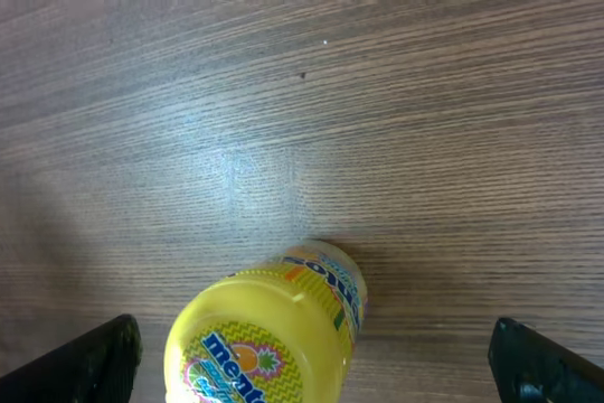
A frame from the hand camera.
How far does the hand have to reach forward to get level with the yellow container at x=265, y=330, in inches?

0.2 in

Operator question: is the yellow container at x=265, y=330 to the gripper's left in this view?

yes

